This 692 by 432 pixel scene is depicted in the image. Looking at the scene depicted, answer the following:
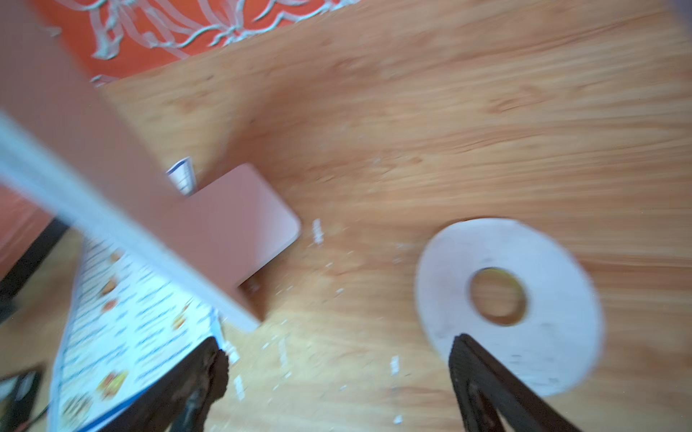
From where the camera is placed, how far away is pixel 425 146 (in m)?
0.273

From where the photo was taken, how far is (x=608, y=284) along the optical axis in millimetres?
179

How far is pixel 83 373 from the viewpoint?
0.286 metres

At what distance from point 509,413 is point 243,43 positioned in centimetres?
61.7

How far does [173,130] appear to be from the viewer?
1.448ft

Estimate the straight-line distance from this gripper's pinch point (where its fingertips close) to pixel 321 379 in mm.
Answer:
146

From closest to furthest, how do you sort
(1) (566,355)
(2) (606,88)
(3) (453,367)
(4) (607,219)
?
(3) (453,367)
(1) (566,355)
(4) (607,219)
(2) (606,88)

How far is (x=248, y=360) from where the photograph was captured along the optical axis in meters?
0.237

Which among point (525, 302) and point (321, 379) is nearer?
point (525, 302)

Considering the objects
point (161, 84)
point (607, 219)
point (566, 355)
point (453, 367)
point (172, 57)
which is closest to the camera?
point (453, 367)

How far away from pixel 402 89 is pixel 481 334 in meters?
0.272

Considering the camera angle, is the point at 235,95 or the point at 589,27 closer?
the point at 589,27

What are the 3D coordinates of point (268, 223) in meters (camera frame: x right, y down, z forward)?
(-0.083, 0.014, 0.287)

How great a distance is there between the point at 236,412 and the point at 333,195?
0.714ft

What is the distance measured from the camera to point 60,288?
0.360 meters

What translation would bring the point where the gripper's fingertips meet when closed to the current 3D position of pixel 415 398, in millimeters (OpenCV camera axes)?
(59, 85, 92)

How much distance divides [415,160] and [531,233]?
0.124m

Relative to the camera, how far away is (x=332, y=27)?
0.422 m

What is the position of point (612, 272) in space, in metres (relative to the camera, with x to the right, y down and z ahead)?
(0.206, 0.044, 0.181)

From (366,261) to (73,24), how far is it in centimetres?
83.1

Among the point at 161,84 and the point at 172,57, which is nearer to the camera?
the point at 161,84

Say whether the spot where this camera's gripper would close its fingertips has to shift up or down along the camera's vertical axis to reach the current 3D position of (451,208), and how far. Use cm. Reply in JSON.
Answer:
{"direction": "up", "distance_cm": 5.3}

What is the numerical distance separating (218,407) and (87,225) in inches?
7.90

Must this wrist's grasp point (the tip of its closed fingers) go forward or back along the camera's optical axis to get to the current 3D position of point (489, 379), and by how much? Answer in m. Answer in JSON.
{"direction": "back", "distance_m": 0.026}

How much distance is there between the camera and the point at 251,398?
8.73 inches

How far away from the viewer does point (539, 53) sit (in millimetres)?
277

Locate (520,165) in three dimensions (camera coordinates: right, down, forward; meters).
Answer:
(0.176, -0.040, 0.233)
